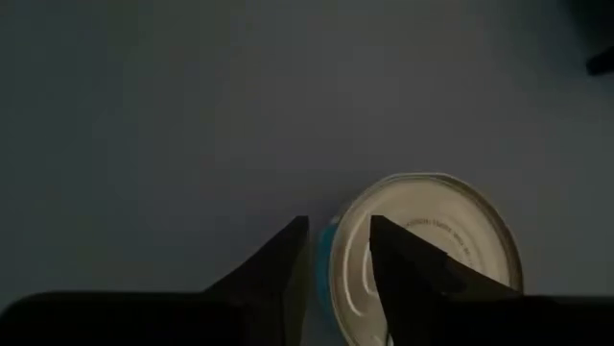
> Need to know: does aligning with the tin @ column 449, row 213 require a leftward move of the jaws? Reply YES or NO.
NO
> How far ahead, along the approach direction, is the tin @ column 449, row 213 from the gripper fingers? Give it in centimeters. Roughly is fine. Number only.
2
